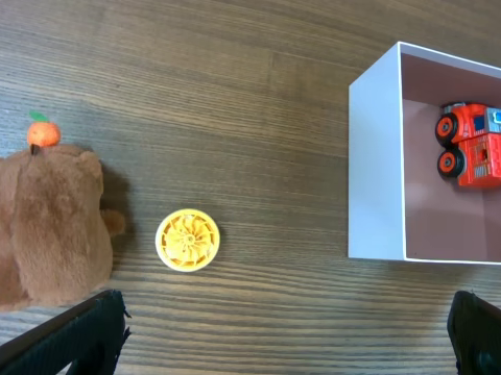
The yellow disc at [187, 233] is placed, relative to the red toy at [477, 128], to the left in this shot.
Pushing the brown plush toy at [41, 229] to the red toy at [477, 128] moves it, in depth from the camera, farther
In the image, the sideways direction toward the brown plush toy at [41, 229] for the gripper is left.
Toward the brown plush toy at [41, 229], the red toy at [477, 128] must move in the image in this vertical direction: down.
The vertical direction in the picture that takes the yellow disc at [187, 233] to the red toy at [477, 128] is up.
